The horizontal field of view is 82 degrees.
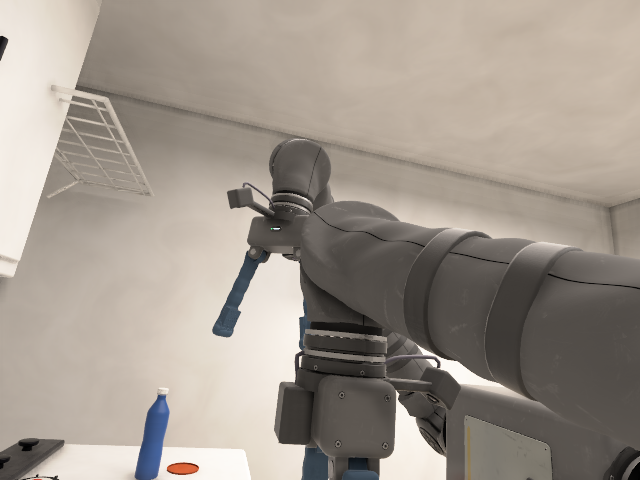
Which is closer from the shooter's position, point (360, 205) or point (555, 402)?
point (555, 402)

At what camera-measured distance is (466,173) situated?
2824 millimetres

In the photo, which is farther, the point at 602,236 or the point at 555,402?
the point at 602,236

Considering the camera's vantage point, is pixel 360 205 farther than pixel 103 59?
No

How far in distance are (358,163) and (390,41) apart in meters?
1.006

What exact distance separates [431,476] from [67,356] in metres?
2.187

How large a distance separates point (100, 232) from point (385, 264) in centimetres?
224.8

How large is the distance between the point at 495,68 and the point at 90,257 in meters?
2.327

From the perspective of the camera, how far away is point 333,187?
2516mm

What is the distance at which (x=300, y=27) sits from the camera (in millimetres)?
1648

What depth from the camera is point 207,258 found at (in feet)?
7.175

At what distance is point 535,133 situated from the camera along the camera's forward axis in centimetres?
224.3

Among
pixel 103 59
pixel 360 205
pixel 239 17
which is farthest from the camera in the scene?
pixel 103 59

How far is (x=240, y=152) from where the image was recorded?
2.397 m

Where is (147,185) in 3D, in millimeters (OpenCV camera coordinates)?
(-898, -284, 1905)

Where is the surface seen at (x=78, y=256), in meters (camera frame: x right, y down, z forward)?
(-1.327, 0.091, 2.010)

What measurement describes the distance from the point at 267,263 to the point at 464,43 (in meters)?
1.553

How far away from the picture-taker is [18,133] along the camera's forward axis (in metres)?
1.040

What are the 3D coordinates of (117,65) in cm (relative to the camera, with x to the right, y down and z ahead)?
(-111.5, -96.1, 201.5)

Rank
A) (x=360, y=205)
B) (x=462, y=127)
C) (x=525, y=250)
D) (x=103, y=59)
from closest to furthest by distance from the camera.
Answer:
1. (x=525, y=250)
2. (x=360, y=205)
3. (x=103, y=59)
4. (x=462, y=127)

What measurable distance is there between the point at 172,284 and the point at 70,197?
2.463 feet

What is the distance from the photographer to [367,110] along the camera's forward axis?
2185 millimetres

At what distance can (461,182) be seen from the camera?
2.813 meters
